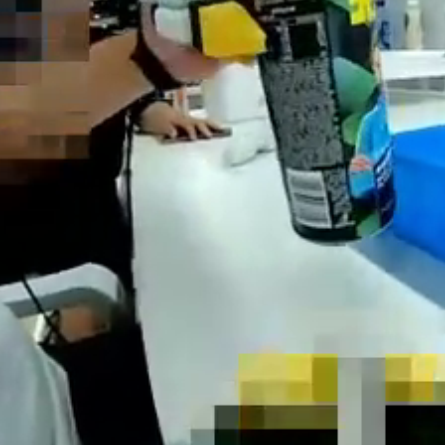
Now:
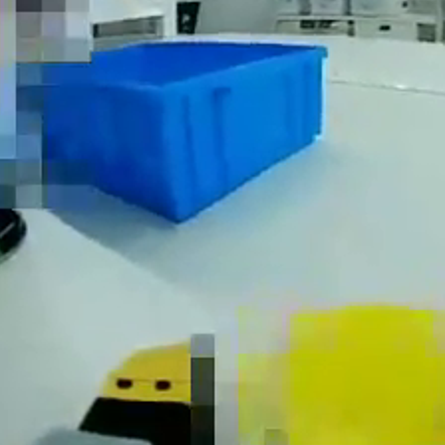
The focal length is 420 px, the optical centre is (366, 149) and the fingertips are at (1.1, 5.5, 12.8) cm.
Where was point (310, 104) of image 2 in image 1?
out of view
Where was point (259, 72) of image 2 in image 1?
out of view
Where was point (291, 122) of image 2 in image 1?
out of view
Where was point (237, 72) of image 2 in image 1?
out of view
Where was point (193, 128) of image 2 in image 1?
out of view
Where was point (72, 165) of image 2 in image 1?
[427, 240]
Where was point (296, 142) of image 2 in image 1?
out of view
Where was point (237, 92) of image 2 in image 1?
out of view
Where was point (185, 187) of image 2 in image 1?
out of view
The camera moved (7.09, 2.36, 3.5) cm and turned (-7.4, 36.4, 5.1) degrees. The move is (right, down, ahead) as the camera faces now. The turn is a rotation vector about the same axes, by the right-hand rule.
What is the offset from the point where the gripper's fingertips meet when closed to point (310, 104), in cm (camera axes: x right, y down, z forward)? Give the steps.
In image 1: out of view, so can't triangulate
Depth ≈ 30.7 cm
Right of the camera = (x − centre x) × depth / focal length = (310 − 366) × 30.7 / 420 = -4.1 cm
Down from the camera = (y − centre y) × depth / focal length = (104 − 149) × 30.7 / 420 = -3.3 cm
Offset = (right, down, depth) − fingertips = (-4.1, -3.3, 30.7) − (1.1, 5.5, 12.8) = (-5.2, -8.8, 17.9) cm
Would closing now pinch that exact spot? no
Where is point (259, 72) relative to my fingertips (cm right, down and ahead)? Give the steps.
In image 1: out of view, so can't triangulate
Depth ≈ 23.6 cm
Right of the camera ≈ -6.2 cm
Down from the camera ≈ -4.5 cm
Offset = (right, down, depth) − fingertips = (-6.2, -4.5, 23.6) − (1.1, 5.5, 12.8) = (-7.3, -10.0, 10.8) cm
Would closing now pinch that exact spot? no
